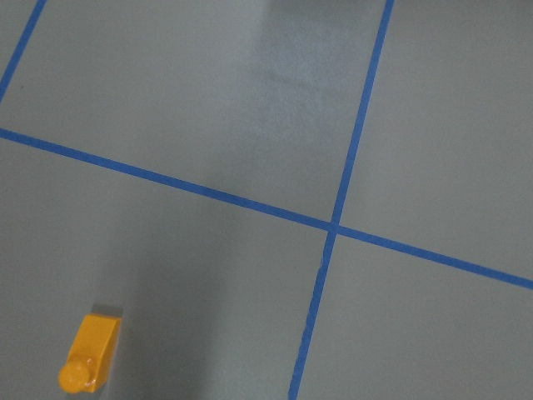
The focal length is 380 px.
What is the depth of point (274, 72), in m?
0.46
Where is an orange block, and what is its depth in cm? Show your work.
Pixel: (84, 372)
Opposite edges: (70, 349), (111, 359)
Apparent size = sqrt((111 - 70)^2 + (359 - 349)^2) = 42 px
True size: about 4.1 cm
Depth = focal length * true size / apparent size = 380 * 4.1 / 42 = 37.1 cm
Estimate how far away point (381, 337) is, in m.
0.42
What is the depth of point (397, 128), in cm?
46.1
